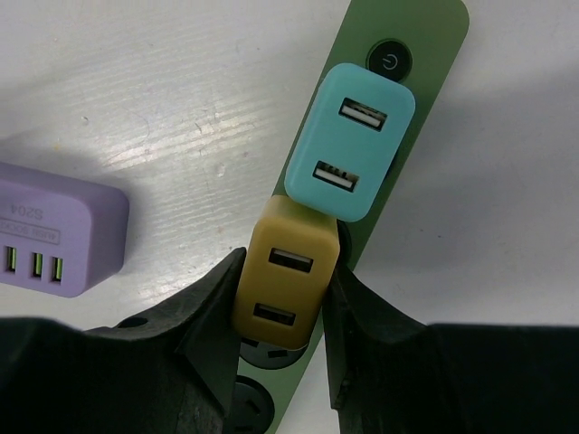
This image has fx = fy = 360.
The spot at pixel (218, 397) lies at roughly 0.10 m from the camera.
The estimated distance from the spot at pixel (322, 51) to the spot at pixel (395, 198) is 0.07 m.
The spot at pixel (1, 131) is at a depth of 0.16 m.
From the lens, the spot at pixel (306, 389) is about 0.19 m away.
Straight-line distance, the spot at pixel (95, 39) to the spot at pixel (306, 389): 0.20 m.
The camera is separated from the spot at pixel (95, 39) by 0.15 m.
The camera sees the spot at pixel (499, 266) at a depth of 0.17 m.
